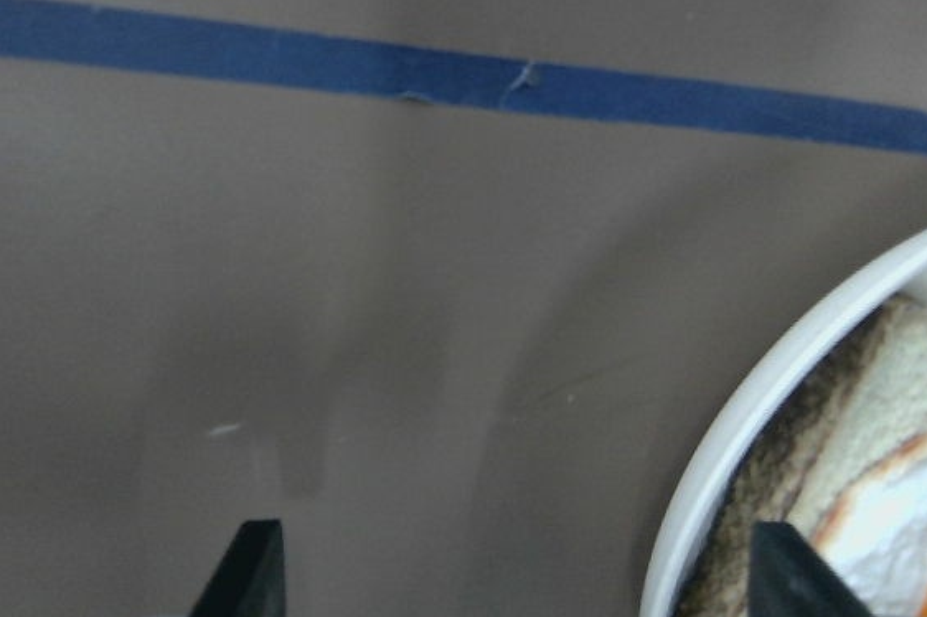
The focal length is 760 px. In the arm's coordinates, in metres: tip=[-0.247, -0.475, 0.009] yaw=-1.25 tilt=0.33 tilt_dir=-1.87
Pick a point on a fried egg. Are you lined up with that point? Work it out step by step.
Fried egg: at (896, 535)
Spot straight below the gripper: (485, 493)
Offset right in the image ≈ 0.090 m
Offset up in the image ≈ -0.011 m
Image right, in the arm's axes = (cos(yaw), sin(yaw)) = (cos(-1.25), sin(-1.25)) = (0.315, -0.949)
Image up, in the arm's axes = (-sin(yaw), cos(yaw)) = (0.949, 0.315)
Move = offset right × image right + offset up × image up = 0.090 × (0.315, -0.949) + (-0.011) × (0.949, 0.315) = (0.018, -0.089) m
Target = tip + move = (-0.247, -0.475) + (0.018, -0.089) = (-0.229, -0.564) m
Distance to move = √(0.018² + (-0.089)²) = 0.091 m
Lined up (within 0.02 m)? 0.091 ≥ 0.02, so no
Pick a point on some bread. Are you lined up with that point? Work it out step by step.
Bread: at (896, 381)
Spot straight below the gripper: (485, 493)
Offset right in the image ≈ 0.089 m
Offset up in the image ≈ 0.025 m
Image right, in the arm's axes = (cos(yaw), sin(yaw)) = (cos(-1.25), sin(-1.25)) = (0.315, -0.949)
Image up, in the arm's axes = (-sin(yaw), cos(yaw)) = (0.949, 0.315)
Move = offset right × image right + offset up × image up = 0.089 × (0.315, -0.949) + 0.025 × (0.949, 0.315) = (0.052, -0.077) m
Target = tip + move = (-0.247, -0.475) + (0.052, -0.077) = (-0.195, -0.552) m
Distance to move = √(0.052² + (-0.077)²) = 0.093 m
Lined up (within 0.02 m)? 0.093 ≥ 0.02, so no
